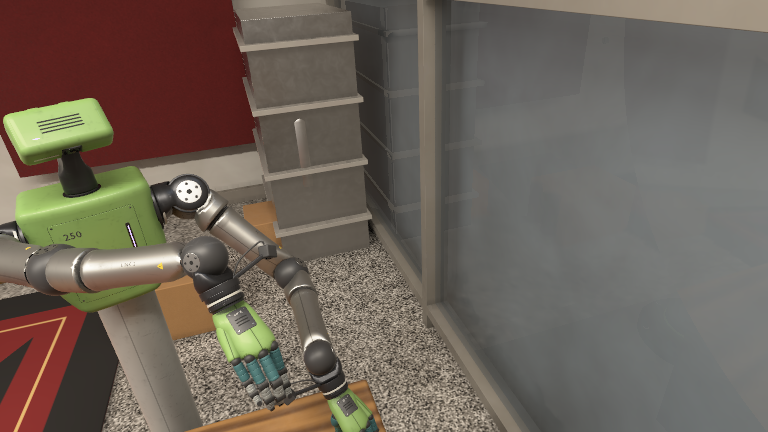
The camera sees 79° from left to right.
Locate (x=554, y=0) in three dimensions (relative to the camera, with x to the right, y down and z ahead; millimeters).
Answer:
(395, -499, 1075)

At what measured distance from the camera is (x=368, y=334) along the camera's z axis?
2.530 m

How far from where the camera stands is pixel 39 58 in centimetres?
308.7

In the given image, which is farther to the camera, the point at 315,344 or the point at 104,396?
the point at 104,396

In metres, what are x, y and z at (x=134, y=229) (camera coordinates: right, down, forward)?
(-0.617, 0.033, 1.148)

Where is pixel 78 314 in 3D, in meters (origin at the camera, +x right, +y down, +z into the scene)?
(-1.836, 0.592, 2.789)

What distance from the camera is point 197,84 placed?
11.335ft

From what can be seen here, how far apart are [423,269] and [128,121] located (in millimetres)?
2519

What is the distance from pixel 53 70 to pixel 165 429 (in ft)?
9.238

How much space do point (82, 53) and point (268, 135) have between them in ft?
5.101

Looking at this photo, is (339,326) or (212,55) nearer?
(339,326)

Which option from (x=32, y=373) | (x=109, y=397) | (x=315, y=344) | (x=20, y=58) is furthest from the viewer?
(x=20, y=58)

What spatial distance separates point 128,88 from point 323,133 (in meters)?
1.592

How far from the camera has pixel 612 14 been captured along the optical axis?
923 millimetres

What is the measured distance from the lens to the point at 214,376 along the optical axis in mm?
2324

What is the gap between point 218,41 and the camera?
337.3 centimetres

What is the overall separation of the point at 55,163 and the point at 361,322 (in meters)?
2.596

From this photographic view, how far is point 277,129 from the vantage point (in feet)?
9.003

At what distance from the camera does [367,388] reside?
4.126 feet

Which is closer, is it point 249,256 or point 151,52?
point 249,256

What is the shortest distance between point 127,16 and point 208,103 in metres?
0.747

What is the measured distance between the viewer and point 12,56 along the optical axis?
3.038 metres

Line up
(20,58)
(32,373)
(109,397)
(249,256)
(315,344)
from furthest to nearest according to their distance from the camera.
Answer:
(20,58)
(32,373)
(109,397)
(249,256)
(315,344)
